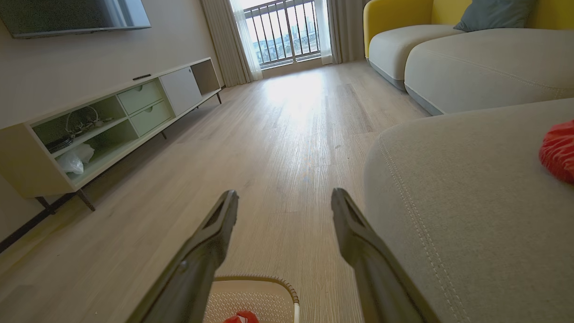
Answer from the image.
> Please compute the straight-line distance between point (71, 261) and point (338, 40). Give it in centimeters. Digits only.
340.3
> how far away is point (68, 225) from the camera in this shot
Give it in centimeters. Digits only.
111.3
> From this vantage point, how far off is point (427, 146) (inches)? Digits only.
15.0
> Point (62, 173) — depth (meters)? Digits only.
1.014
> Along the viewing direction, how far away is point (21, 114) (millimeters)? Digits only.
1131
